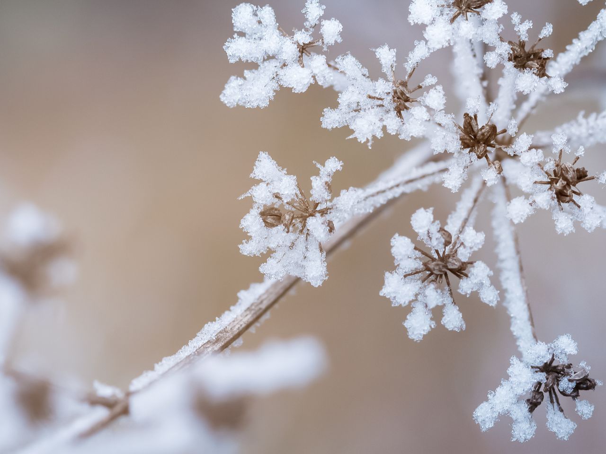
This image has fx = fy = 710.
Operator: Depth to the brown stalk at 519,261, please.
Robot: I'd estimate 8.7 centimeters.
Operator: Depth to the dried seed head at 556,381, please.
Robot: I'd estimate 7.9 centimeters.
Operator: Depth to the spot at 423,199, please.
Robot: I'd estimate 11.2 centimeters.
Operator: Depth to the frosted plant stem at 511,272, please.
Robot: I'd estimate 8.8 centimeters.
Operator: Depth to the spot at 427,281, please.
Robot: I'd estimate 7.7 centimeters.
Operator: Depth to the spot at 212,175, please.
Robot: I'd estimate 11.8 centimeters.
